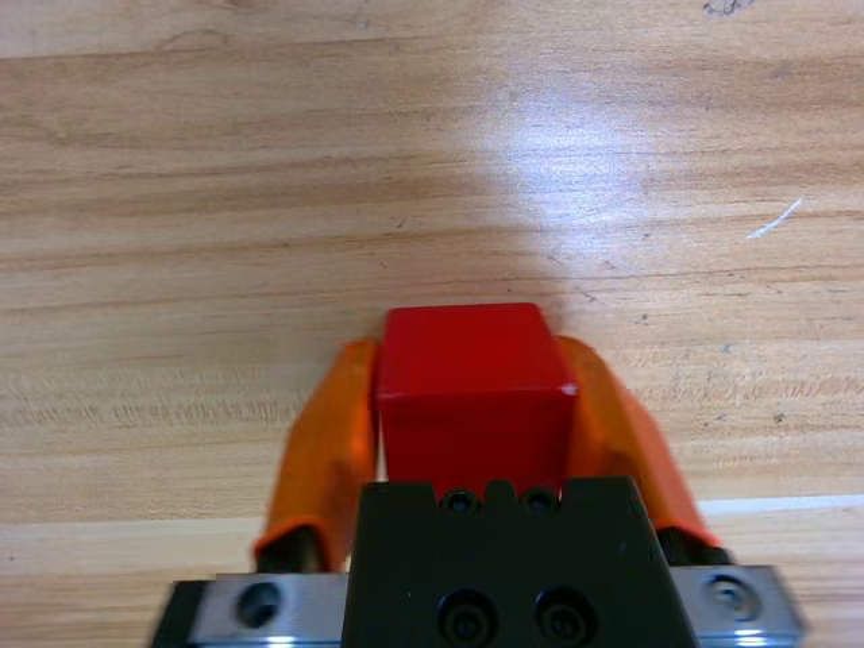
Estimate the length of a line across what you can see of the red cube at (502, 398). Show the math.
Real size ≈ 4.0 cm
Edges: (377, 404), (573, 396)
Size in the image = sqrt((573 - 377)^2 + (404 - 396)^2) = 196 px
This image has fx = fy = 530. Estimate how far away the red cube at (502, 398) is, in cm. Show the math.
Depth = focal length * real size / size in the image = 530 * 4.0 / 196 = 10.8 cm
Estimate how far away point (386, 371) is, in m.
0.115
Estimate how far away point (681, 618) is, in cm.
6.1
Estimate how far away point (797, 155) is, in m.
0.124
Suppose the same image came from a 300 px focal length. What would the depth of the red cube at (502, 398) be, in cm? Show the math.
Depth = focal length * real size / size in the image = 300 * 4.0 / 196 = 6.1 cm
